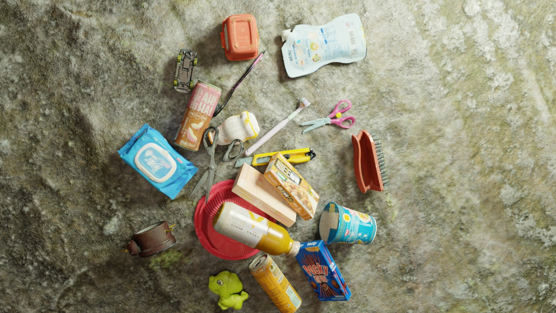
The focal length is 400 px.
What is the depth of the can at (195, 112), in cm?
86.1
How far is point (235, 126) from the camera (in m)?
0.845
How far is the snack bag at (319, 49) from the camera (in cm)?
89.7
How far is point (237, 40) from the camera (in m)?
0.804
